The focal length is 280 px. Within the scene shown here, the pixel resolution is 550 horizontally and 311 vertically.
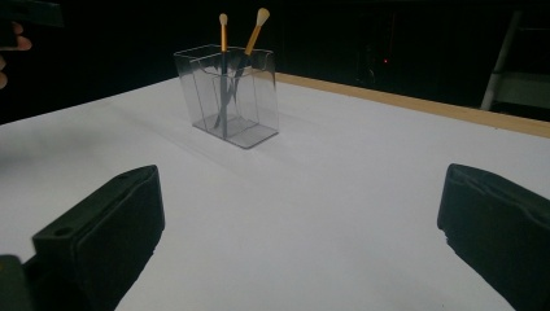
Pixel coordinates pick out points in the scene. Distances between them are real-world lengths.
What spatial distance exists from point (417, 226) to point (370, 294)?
7.3 cm

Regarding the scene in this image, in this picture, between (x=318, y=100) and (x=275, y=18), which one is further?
(x=275, y=18)

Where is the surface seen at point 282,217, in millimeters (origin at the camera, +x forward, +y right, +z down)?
(234, 7, 50)

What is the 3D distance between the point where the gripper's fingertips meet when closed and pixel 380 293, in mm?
111

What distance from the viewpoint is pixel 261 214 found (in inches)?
9.40

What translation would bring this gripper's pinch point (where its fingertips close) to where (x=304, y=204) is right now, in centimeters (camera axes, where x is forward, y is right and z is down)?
(13.3, 1.7, 3.3)

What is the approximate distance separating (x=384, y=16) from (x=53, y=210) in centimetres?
190.4

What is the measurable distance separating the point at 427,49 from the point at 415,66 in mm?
112

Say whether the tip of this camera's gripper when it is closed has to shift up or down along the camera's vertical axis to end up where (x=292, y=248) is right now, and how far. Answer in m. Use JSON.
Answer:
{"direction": "down", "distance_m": 0.059}

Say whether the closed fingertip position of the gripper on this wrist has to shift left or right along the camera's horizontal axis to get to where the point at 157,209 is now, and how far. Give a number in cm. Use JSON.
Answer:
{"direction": "left", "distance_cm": 4.2}

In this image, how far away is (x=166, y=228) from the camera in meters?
0.23

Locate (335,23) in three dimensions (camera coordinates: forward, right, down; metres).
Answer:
(1.536, 0.337, -0.727)

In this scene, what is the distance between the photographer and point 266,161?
311 millimetres

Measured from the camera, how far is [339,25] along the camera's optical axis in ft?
5.06

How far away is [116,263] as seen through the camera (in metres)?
0.06

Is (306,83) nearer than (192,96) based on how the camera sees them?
No

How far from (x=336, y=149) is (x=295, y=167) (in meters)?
0.06

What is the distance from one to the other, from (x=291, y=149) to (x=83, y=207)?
27.3 cm

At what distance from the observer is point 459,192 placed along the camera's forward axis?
0.242 ft

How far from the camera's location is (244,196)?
0.26m

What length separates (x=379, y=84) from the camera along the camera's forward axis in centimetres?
185.7

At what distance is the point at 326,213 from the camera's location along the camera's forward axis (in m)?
0.23

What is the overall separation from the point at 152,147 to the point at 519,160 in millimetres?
406

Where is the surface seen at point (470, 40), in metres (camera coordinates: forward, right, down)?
(1.389, 0.977, -0.576)

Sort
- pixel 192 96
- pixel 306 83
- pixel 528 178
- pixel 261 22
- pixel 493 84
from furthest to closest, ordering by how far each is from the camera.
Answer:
pixel 493 84 → pixel 306 83 → pixel 192 96 → pixel 261 22 → pixel 528 178

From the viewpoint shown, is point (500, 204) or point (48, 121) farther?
point (48, 121)

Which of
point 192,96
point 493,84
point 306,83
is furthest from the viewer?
point 493,84
